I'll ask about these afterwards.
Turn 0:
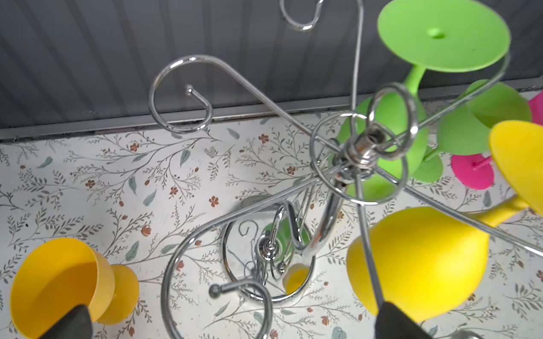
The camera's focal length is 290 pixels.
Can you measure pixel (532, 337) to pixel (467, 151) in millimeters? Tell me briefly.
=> Pixel (532, 337) and pixel (467, 151) are 270 mm apart.
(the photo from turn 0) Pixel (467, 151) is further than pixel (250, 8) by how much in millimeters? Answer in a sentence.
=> Pixel (467, 151) is more remote from the camera than pixel (250, 8) by 64 mm.
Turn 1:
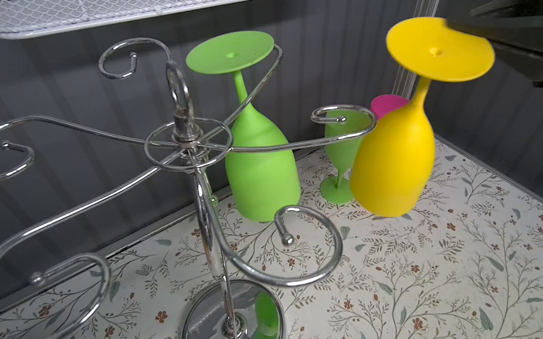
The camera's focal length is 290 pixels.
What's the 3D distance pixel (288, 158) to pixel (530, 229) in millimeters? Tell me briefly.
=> Pixel (288, 158) and pixel (530, 229) sit about 538 mm from each other.
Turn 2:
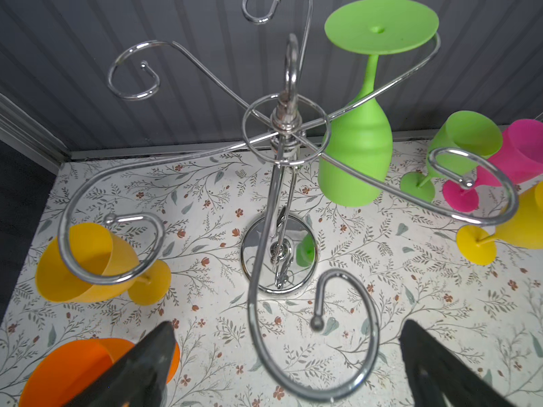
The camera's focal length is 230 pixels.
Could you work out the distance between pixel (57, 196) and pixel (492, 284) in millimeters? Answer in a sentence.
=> A string stretched from pixel (57, 196) to pixel (492, 284) would measure 867 mm.
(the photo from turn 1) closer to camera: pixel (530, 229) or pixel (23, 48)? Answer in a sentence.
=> Weighing pixel (530, 229) against pixel (23, 48) for camera distance, the nearer is pixel (23, 48).
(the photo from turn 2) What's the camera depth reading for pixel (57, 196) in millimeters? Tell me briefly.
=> Measured from the camera, pixel (57, 196) is 506 mm away.
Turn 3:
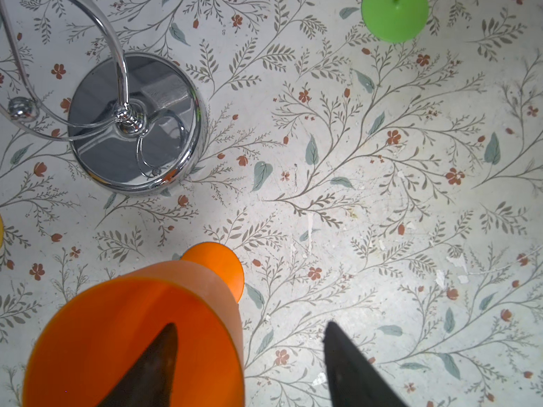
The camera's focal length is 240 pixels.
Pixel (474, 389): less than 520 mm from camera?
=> yes
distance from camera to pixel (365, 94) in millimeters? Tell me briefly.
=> Pixel (365, 94) has a depth from the camera of 274 mm.
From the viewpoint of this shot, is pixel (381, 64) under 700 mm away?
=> yes
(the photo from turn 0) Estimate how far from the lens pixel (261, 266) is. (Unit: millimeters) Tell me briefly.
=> Pixel (261, 266) sits 432 mm from the camera.
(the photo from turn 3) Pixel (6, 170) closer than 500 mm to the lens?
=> yes
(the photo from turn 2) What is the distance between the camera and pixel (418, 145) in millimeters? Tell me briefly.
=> The scene depth at pixel (418, 145) is 522 mm.
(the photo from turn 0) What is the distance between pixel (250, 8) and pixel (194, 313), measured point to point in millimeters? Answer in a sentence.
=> Measured point to point, pixel (250, 8) and pixel (194, 313) are 415 mm apart.
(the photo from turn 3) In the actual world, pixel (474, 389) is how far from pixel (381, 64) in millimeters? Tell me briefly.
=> The estimated distance from pixel (381, 64) to pixel (474, 389) is 334 mm.
